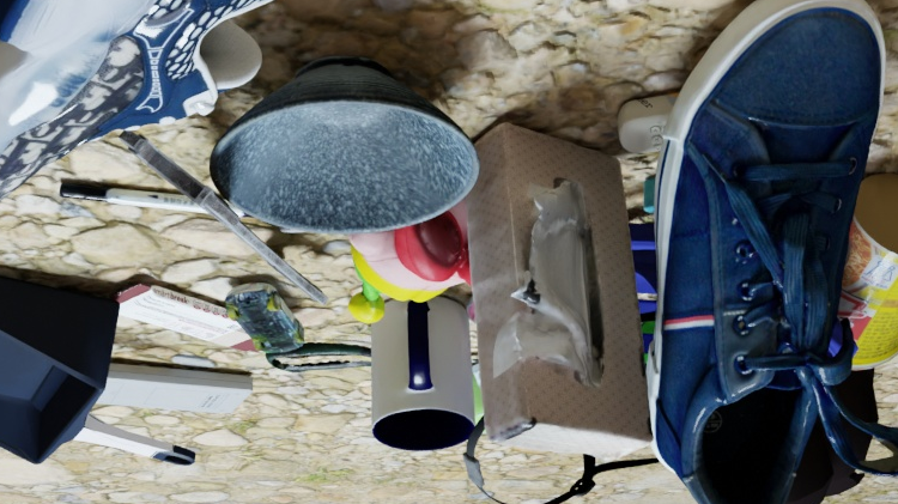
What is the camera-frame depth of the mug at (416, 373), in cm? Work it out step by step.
Edge pixels: (422, 303), (422, 450)
Physical size across the line of sight ≈ 11.3 cm
Apparent size = 450 − 303 = 147 px
Focal length ≈ 1100 px
Depth = focal length × physical size ÷ apparent size = 1100 × 11.3 ÷ 147 = 84.6 cm
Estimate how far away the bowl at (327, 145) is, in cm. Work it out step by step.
Edge pixels: (209, 158), (478, 158)
Physical size across the line of sight ≈ 14.0 cm
Apparent size = 478 − 209 = 269 px
Depth = focal length × physical size ÷ apparent size = 1100 × 14.0 ÷ 269 = 57.2 cm
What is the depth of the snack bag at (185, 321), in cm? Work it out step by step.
Edge pixels: (116, 295), (250, 337)
Physical size across the line of sight ≈ 10.9 cm
Apparent size = √((250 − 116)² + (337 − 295)²) = 140 px
Depth = focal length × physical size ÷ apparent size = 1100 × 10.9 ÷ 140 = 85.6 cm
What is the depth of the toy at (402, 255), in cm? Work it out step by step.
Edge pixels: (348, 301), (470, 265)
Physical size across the line of sight ≈ 7.9 cm
Apparent size = √((470 − 348)² + (301 − 265)²) = 127 px
Depth = focal length × physical size ÷ apparent size = 1100 × 7.9 ÷ 127 = 68.4 cm
